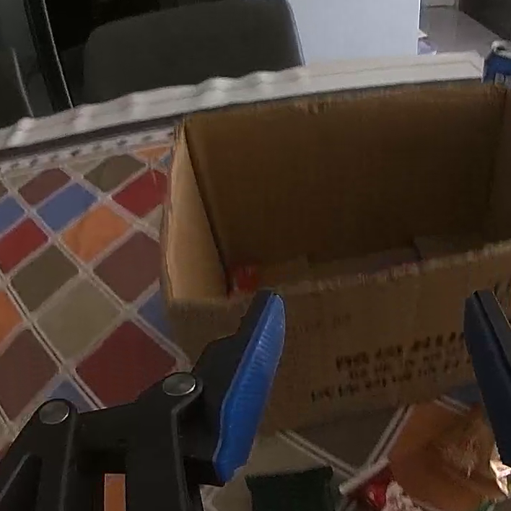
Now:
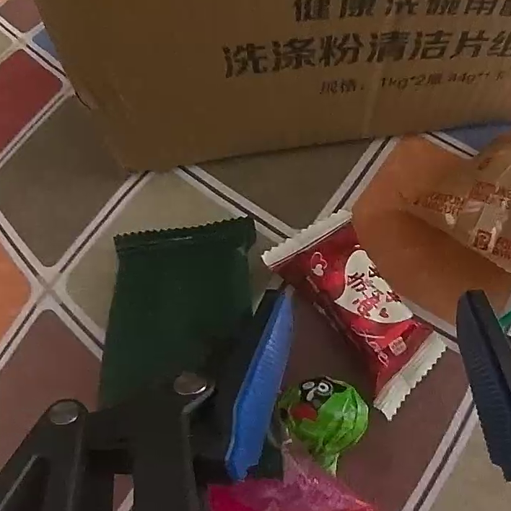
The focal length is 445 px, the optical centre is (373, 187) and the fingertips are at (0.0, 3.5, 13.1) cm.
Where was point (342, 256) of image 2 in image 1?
[384, 485]
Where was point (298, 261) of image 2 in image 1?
[360, 490]
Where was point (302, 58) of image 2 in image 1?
[354, 390]
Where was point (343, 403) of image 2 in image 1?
out of view
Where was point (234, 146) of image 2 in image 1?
[313, 419]
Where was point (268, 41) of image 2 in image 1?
[335, 387]
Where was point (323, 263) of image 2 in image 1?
[374, 491]
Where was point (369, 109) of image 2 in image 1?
[395, 395]
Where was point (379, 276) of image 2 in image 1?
[405, 495]
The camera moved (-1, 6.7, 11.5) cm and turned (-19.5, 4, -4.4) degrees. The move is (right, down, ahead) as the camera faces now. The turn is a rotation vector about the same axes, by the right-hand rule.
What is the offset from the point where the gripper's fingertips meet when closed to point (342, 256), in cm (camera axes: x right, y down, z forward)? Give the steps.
Match in image 1: (384, 485)
Lens distortion: too large to triangulate
Depth ~ 13.7 cm
Right of the camera = (x - centre x) * depth / focal length = (342 - 373) * 13.7 / 445 = -1.0 cm
Down from the camera = (y - centre y) * depth / focal length = (256 - 187) * 13.7 / 445 = 2.1 cm
From the fingertips = (right, down, depth) - fingertips = (-1.0, 2.1, 13.7) - (0.0, 3.5, 13.1) = (-1.0, -1.4, 0.6) cm
Between the fingers? maybe
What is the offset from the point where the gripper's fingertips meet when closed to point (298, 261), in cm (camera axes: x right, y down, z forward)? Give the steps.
Match in image 1: (360, 490)
Lens distortion: too large to triangulate
Depth ~ 13.6 cm
Right of the camera = (x - centre x) * depth / focal length = (298 - 373) * 13.6 / 445 = -2.3 cm
Down from the camera = (y - centre y) * depth / focal length = (261 - 187) * 13.6 / 445 = 2.3 cm
From the fingertips = (right, down, depth) - fingertips = (-2.3, 2.3, 13.6) - (0.0, 3.5, 13.1) = (-2.3, -1.2, 0.5) cm
Between the fingers? maybe
